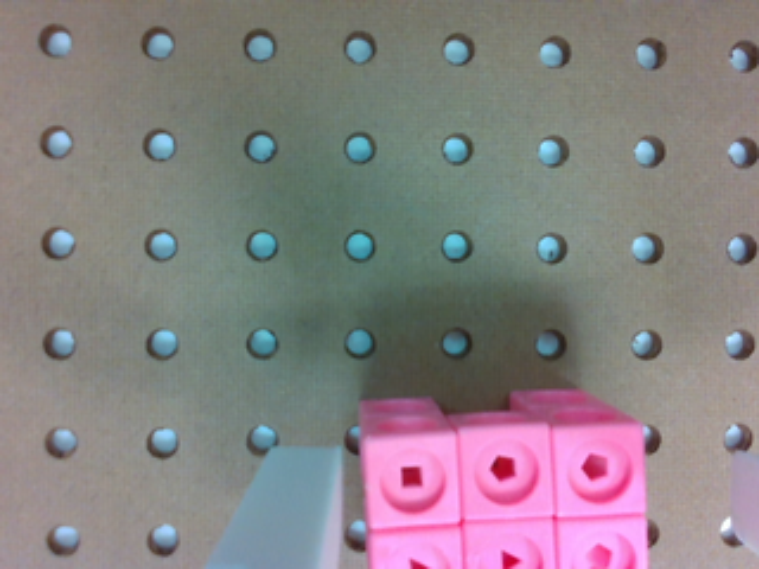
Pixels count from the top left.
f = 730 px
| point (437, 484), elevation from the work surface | 4 centimeters |
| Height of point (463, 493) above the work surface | 4 centimeters |
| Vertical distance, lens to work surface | 19 centimeters |
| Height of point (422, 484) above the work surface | 4 centimeters |
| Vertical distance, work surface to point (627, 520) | 4 centimeters |
